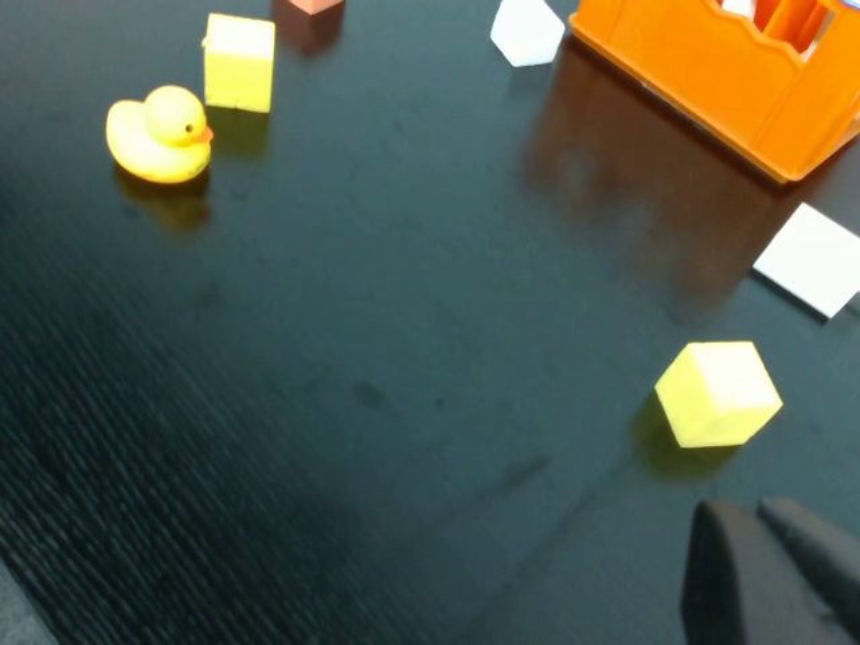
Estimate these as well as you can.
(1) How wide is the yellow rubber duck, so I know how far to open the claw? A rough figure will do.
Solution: It measures about 48 mm.
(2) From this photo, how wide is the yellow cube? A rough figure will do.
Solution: Close to 50 mm.
